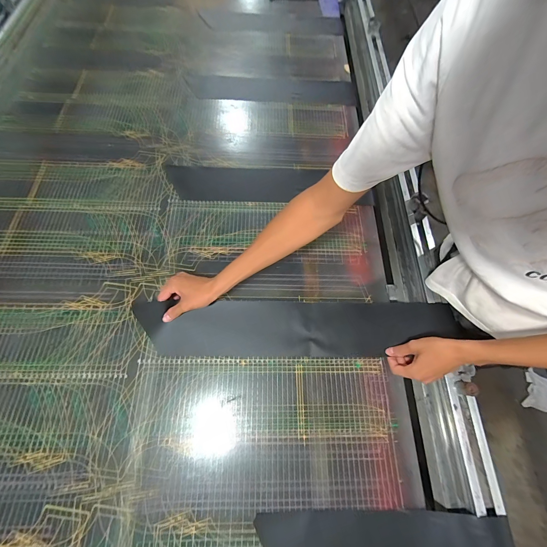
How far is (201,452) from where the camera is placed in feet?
1.515

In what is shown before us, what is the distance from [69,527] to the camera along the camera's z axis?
421 mm

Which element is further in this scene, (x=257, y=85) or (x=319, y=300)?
(x=257, y=85)

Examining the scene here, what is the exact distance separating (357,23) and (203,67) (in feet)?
2.288

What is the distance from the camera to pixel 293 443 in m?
0.476

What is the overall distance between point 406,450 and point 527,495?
45.23 inches

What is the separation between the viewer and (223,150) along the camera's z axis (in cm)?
73.0

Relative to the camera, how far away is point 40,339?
52.2cm

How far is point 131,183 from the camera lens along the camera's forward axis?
26.43 inches

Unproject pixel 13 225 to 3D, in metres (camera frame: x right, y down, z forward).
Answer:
(-0.619, -0.116, 0.614)

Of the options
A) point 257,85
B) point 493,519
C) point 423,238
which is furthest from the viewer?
point 257,85

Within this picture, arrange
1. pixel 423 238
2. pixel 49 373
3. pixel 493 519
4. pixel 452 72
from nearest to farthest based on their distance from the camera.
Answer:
pixel 452 72
pixel 493 519
pixel 49 373
pixel 423 238

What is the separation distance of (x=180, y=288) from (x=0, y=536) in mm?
479

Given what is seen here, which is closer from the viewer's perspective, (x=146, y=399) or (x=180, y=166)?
(x=146, y=399)

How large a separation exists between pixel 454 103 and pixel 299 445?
54.3 centimetres

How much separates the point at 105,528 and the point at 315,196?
2.085 ft

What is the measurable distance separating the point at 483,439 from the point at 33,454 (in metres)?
0.803

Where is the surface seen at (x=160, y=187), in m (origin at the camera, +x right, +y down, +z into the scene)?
(-0.295, -0.225, 0.673)

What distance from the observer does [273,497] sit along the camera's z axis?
44.4 centimetres

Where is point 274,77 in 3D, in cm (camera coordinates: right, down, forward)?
(0.5, -67.5, 88.7)

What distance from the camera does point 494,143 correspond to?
0.239m

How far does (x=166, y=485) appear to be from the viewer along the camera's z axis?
0.445 meters

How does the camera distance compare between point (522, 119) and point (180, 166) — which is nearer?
point (522, 119)
